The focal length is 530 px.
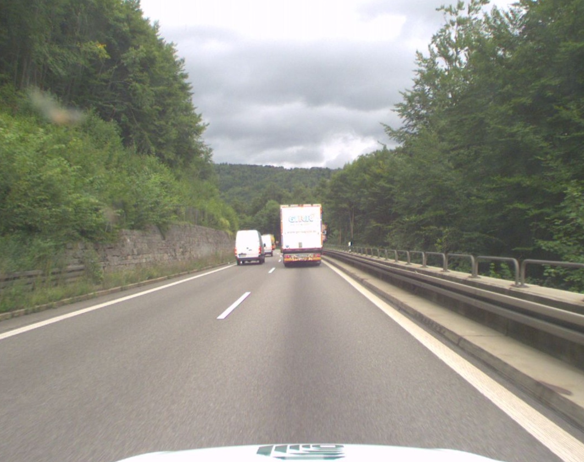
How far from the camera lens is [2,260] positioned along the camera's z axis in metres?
12.8

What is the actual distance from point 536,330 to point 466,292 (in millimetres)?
2800

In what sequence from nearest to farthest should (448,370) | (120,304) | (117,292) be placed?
(448,370)
(120,304)
(117,292)

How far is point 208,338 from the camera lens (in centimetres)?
858

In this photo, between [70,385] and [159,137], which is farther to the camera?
[159,137]

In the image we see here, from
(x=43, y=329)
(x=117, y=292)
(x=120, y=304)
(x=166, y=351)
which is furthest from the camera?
(x=117, y=292)

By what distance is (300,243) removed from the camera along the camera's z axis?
32.5 m

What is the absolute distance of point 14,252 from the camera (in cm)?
1382

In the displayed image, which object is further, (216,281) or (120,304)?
(216,281)

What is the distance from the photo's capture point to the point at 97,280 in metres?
17.8

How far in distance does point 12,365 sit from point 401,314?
287 inches

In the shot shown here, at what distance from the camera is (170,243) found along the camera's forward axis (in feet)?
103

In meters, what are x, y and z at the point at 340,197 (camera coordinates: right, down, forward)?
(6.01, -4.07, 66.45)

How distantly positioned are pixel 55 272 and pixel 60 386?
10.2 m

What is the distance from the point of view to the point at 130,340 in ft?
28.2

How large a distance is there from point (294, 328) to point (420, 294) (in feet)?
16.6

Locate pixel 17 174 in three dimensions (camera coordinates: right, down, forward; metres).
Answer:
(-7.02, -1.43, 13.72)

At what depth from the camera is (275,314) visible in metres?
11.3

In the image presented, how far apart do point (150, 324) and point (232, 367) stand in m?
4.13

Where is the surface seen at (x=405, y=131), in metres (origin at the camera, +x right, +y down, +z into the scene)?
(9.27, -7.96, 43.60)

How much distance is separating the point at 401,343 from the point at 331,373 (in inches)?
84.3

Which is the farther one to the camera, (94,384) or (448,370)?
(448,370)

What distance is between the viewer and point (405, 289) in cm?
1510
